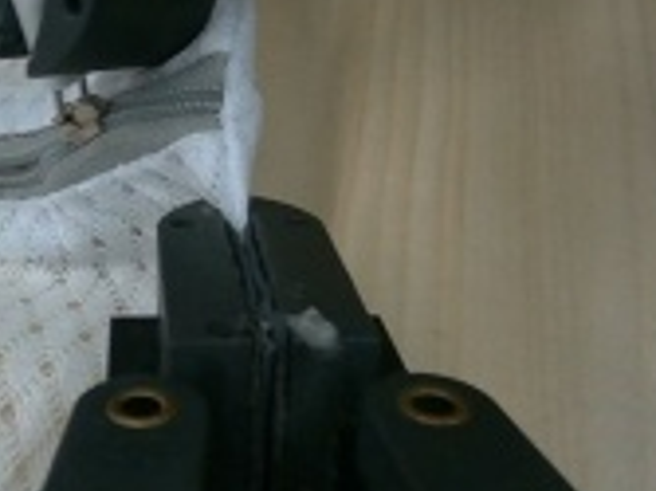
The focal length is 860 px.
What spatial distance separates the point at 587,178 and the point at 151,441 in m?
0.098

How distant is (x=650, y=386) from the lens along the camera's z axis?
124mm

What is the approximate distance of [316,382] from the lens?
0.244 feet

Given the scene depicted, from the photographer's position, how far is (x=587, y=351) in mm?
126

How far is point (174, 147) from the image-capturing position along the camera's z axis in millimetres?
125

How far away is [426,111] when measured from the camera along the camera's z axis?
0.147 m

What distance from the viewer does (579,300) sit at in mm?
130

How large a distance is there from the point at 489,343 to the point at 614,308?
19 millimetres

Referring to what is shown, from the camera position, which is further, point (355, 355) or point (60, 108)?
point (60, 108)

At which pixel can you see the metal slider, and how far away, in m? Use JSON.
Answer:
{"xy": [84, 123], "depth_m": 0.129}

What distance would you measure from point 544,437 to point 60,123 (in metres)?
0.083

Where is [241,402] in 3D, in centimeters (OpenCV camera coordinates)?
(-0.8, 1.4, 7.4)

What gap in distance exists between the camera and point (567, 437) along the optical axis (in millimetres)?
119

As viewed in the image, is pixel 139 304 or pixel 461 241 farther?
pixel 461 241

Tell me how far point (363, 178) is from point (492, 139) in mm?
23

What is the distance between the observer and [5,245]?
12.5 cm

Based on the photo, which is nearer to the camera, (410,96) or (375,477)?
(375,477)

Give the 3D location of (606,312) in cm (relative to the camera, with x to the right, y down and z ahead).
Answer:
(3.8, 0.9, 13.0)
